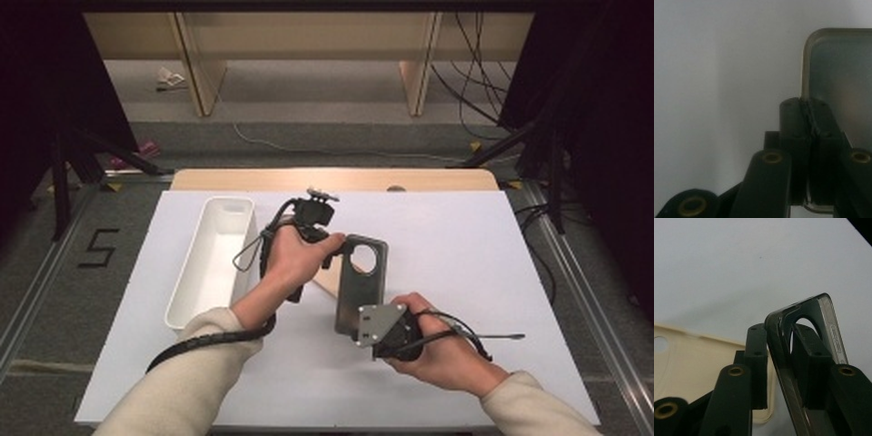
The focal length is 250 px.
- What's the distance from my viewpoint to the spot at x=698, y=163? (Unit: millimeters)
- Measured from the camera, the spot at x=698, y=163 is 155 millimeters away.
- how much farther is the spot at x=747, y=54 compared to the spot at x=681, y=180
(Unit: millimeters)
- The front-to-back separation from the spot at x=681, y=180 back to the spot at x=747, y=54 is 29 millimeters.
- The spot at x=700, y=104 is less than 400 millimeters from camera, true?
- Yes.
- Is the distance from the camera to the spot at x=822, y=185 greater than the distance to the spot at x=748, y=60?
- No.
- Find the real distance, not the image one, between the spot at x=828, y=216 and the spot at x=698, y=163. (Unit: millimeters)
- The distance of the spot at x=828, y=216 from the spot at x=698, y=163 is about 94 millimeters.
